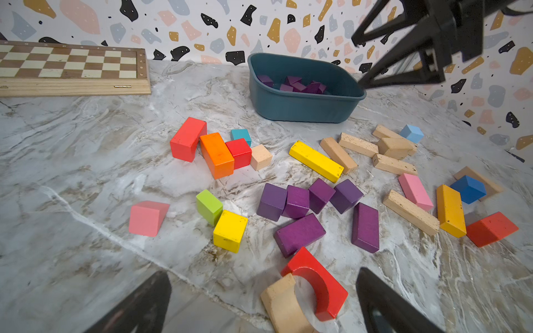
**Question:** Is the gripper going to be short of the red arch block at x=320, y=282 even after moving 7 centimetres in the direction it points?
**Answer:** nope

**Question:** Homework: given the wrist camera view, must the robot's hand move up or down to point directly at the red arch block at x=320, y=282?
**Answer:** down

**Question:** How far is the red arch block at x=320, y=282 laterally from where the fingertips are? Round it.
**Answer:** 6 centimetres to the right

